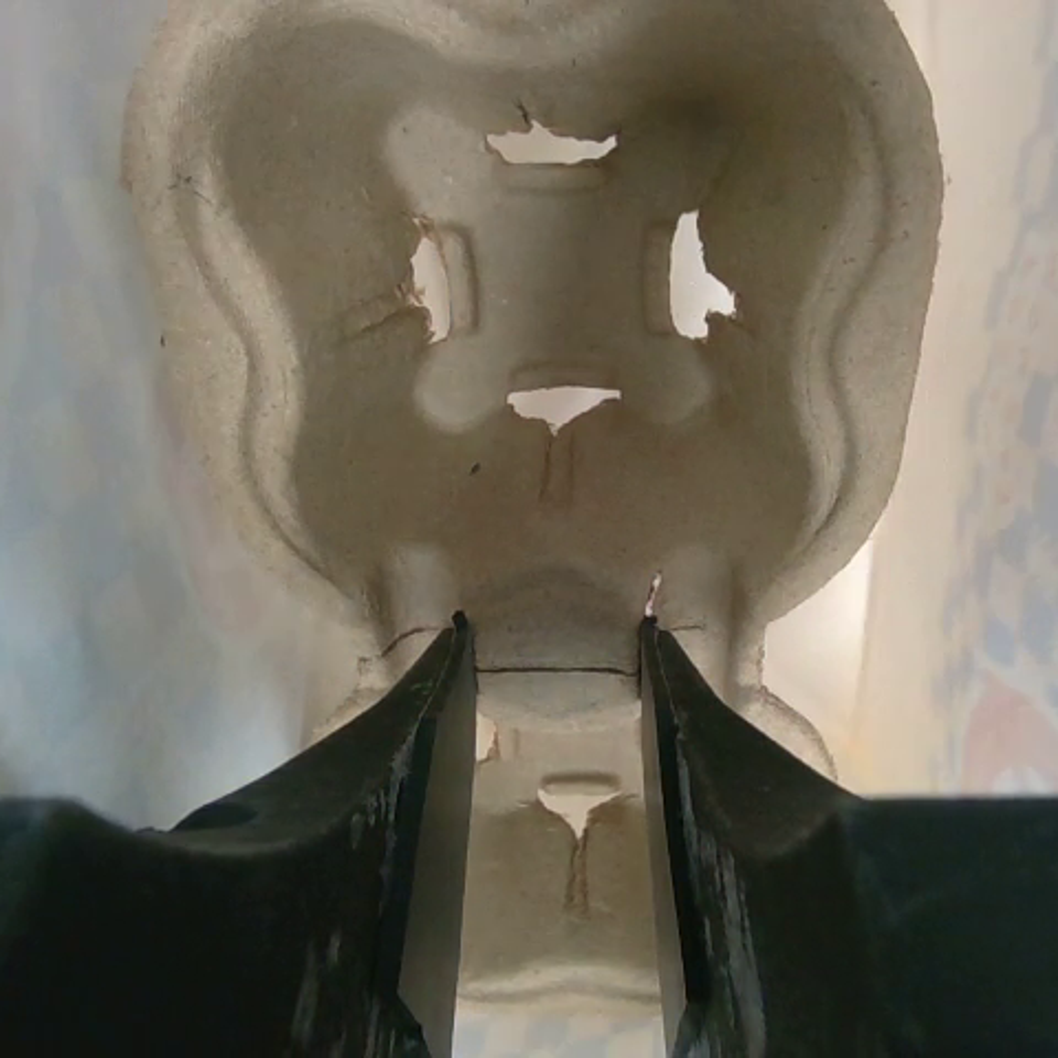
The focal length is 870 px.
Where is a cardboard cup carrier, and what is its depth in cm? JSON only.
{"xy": [547, 287], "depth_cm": 15.4}
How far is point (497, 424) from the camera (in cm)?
16.3
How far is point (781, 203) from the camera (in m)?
0.123
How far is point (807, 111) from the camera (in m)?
0.110
